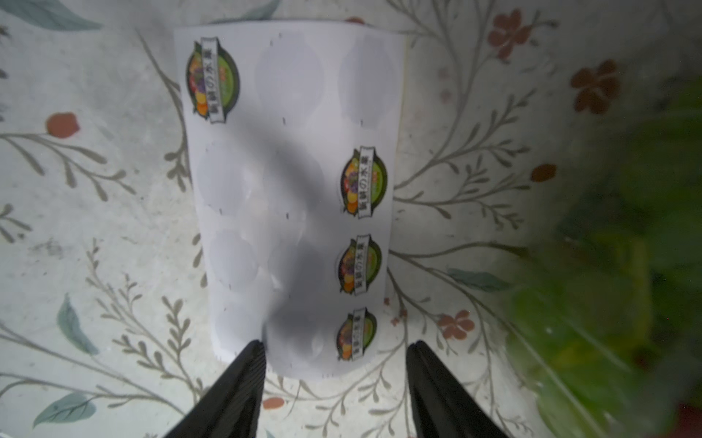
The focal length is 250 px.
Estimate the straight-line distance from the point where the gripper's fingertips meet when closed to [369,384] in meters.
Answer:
0.032

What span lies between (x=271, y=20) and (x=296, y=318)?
92 mm

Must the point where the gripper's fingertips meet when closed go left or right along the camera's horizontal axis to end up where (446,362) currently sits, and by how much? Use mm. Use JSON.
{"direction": "right", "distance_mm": 48}

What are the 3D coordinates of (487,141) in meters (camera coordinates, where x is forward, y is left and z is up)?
(0.086, -0.052, 0.024)

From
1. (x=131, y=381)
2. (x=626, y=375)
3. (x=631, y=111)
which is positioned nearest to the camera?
(x=626, y=375)

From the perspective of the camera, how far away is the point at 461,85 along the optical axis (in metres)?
0.081

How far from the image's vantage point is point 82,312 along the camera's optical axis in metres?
0.100

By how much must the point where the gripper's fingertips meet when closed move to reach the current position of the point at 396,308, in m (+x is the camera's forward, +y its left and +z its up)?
(0.008, -0.023, 0.014)

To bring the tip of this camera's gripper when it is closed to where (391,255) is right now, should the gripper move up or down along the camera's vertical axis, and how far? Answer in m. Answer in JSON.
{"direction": "up", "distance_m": 0.036}

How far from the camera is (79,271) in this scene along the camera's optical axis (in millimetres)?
95

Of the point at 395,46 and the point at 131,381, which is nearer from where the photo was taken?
the point at 395,46

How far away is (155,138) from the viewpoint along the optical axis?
0.272ft

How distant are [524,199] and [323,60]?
0.280ft

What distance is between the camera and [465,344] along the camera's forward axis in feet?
0.358

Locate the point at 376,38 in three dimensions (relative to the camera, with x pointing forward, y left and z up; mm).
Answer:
(76, -11, 51)

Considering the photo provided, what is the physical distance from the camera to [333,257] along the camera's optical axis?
0.088m

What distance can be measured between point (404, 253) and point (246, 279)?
0.060 m

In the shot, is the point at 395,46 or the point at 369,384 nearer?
the point at 395,46

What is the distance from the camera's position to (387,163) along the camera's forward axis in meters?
0.086

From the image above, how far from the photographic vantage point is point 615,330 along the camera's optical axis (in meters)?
0.065

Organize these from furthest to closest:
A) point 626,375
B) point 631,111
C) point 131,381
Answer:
1. point 131,381
2. point 631,111
3. point 626,375

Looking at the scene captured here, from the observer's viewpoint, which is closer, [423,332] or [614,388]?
[614,388]

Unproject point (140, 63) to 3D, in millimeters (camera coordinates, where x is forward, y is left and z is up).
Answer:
(77, 63, 44)

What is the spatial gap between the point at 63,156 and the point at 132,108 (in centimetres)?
3.0

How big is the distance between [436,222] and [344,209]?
3.6 cm

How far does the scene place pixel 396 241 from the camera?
0.312ft

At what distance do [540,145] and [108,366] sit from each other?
0.194 m
